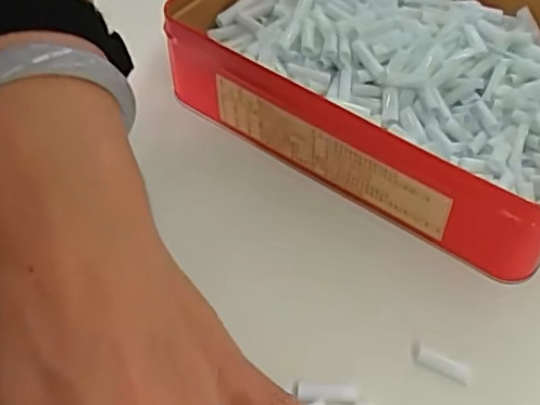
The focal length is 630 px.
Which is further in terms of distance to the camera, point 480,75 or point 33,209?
point 480,75

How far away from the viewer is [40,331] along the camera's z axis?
213 millimetres

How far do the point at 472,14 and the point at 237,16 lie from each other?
0.146 m

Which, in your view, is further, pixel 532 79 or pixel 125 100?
pixel 532 79

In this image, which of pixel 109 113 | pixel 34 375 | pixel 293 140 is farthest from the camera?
pixel 293 140

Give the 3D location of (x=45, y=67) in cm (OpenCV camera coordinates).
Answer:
(-8.0, -4.8, 24.8)

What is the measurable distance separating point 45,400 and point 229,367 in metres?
0.062

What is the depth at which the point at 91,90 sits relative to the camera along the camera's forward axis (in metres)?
0.255

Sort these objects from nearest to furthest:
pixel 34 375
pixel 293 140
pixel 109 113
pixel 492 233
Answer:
pixel 34 375 < pixel 109 113 < pixel 492 233 < pixel 293 140

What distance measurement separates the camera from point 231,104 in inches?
14.48

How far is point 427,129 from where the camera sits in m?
0.347

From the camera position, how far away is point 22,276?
22.1 cm

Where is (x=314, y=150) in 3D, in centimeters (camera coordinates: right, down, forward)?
(2.5, -2.8, 34.2)

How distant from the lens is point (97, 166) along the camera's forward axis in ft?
0.779

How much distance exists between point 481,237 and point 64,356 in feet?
0.629

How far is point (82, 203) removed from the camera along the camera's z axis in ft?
0.748

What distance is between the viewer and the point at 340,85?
380 mm

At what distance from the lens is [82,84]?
0.254 m

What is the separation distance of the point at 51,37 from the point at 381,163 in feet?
0.501

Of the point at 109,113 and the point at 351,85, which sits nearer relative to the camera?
the point at 109,113

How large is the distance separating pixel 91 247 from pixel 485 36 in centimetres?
27.1

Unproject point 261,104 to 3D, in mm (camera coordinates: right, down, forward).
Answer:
(-4, -52, 345)
